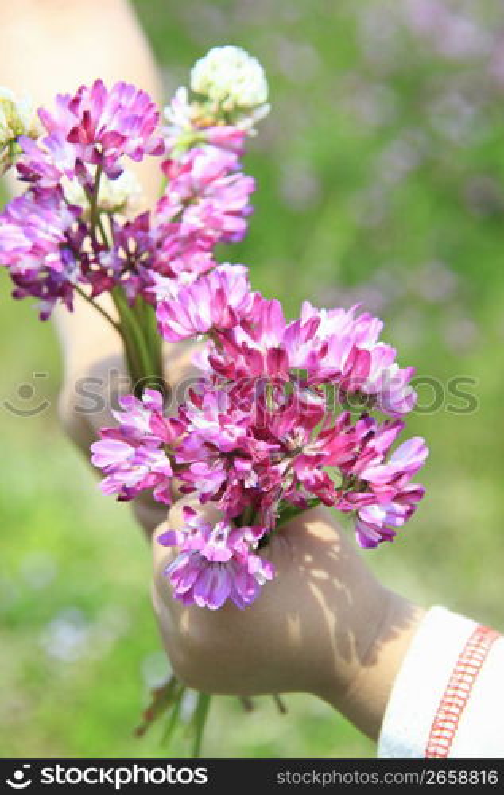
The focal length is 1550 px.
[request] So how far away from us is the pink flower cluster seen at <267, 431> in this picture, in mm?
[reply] 503 mm
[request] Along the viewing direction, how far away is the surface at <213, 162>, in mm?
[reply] 570 mm
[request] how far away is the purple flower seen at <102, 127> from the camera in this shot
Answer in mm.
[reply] 531 mm
